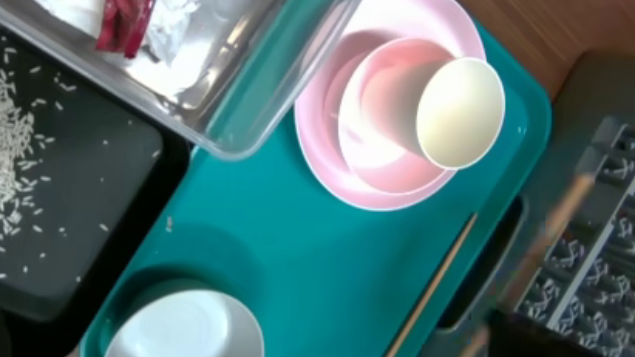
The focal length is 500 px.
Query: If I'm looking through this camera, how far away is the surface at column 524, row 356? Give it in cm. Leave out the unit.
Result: 9
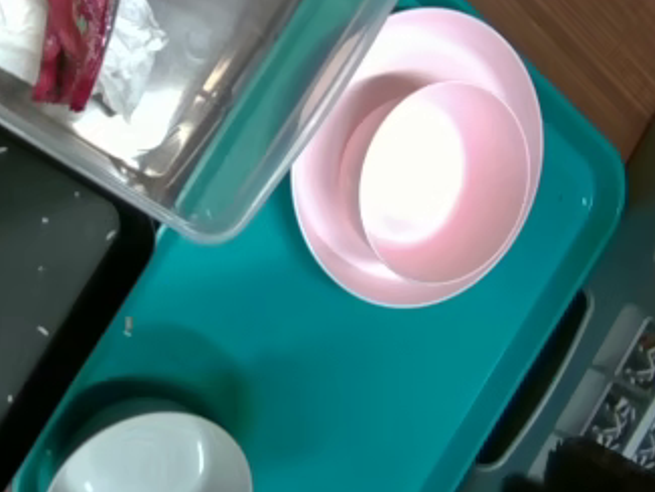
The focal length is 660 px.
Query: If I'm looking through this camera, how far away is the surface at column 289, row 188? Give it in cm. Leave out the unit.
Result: 40
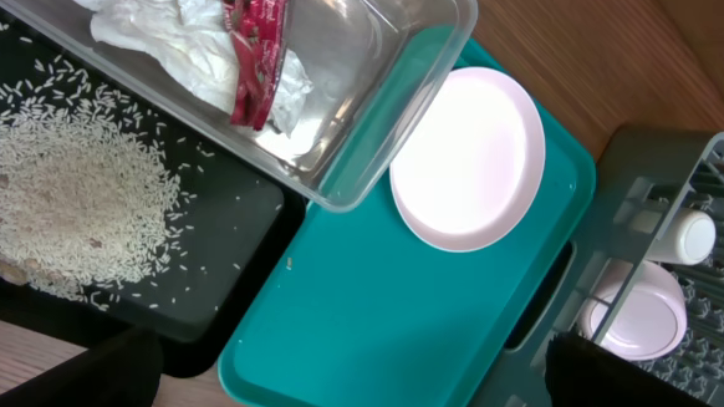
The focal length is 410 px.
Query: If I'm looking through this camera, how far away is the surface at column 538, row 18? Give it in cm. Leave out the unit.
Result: 43
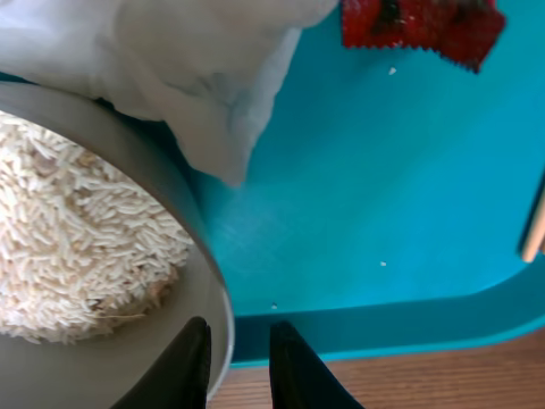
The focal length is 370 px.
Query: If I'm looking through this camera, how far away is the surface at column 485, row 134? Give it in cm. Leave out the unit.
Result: 12
